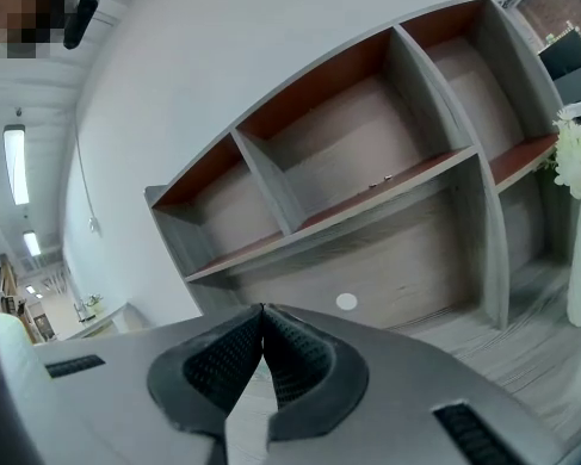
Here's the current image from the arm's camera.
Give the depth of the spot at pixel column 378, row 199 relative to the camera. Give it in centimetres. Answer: 23
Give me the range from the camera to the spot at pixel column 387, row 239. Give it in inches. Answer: 14
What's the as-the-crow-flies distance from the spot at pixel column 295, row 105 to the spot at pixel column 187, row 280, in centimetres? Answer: 46
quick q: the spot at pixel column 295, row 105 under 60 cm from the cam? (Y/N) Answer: Y
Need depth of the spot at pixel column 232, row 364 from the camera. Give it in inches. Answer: 3
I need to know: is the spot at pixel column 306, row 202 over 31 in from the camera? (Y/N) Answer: N
